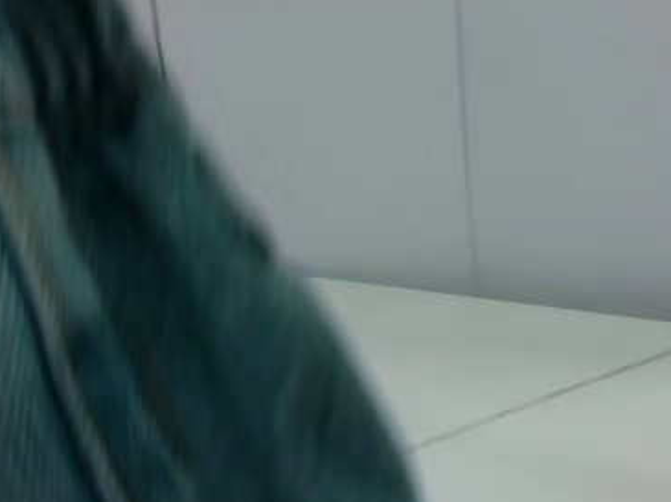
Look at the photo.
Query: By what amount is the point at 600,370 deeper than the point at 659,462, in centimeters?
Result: Around 15.8 centimeters, I think.
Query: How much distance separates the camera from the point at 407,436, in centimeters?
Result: Somewhere near 57.4 centimeters.
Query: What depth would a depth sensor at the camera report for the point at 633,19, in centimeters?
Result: Looks like 80.6 centimeters.
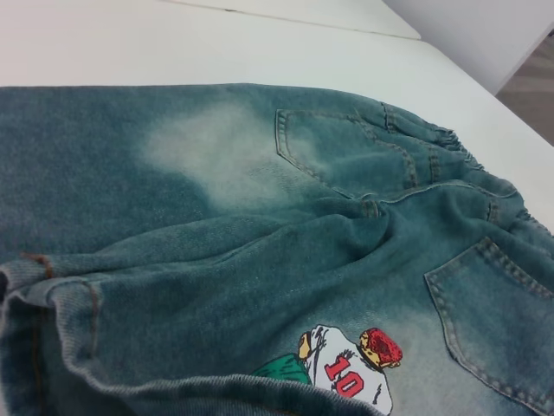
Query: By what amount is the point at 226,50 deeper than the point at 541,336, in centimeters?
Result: Around 11.9 centimeters, I think.
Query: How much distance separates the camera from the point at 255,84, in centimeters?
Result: Somewhere near 44.2 centimeters.
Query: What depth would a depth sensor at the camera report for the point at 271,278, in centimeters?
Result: Looks like 27.2 centimeters.
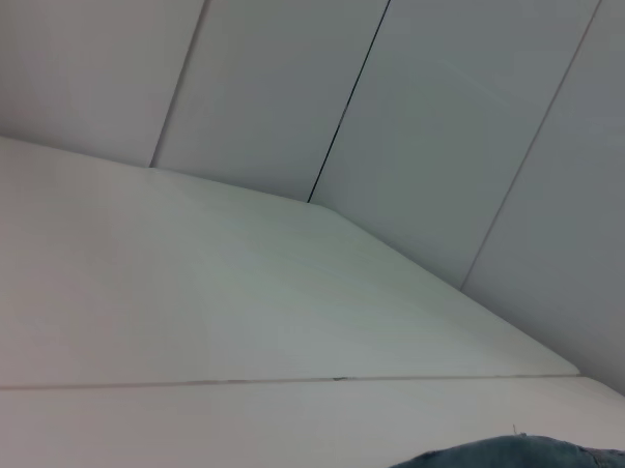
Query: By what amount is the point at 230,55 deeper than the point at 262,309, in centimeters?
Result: Around 40.2 centimeters, I think.
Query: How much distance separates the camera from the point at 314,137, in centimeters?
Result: Somewhere near 120.3 centimeters.
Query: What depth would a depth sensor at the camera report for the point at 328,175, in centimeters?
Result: Looks like 128.4 centimeters.
